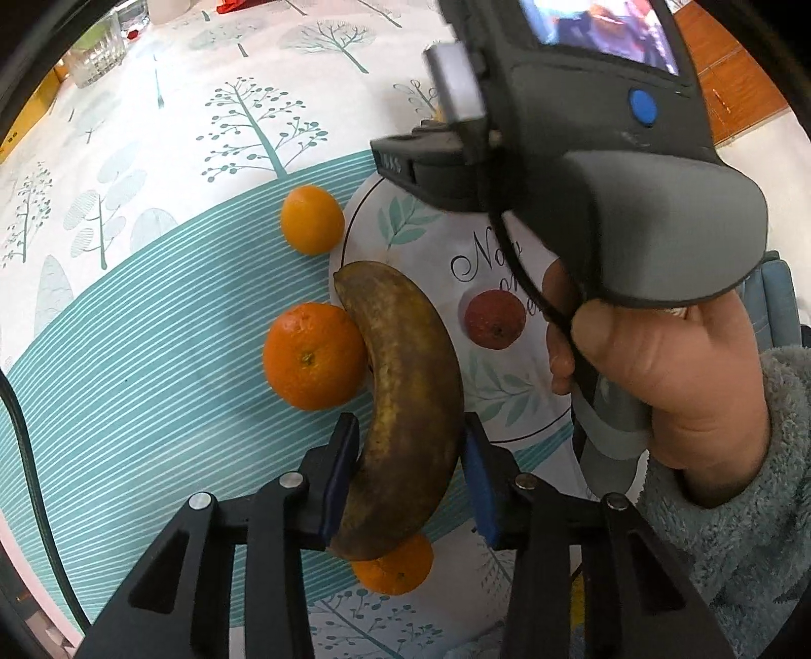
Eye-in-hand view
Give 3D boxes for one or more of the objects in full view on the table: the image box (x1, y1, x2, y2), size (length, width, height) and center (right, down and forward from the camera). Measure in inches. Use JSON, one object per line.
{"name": "orange fruit", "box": [280, 185, 345, 255], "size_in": [1.3, 1.2, 1.1], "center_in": [-1.9, -2.0, 5.8]}

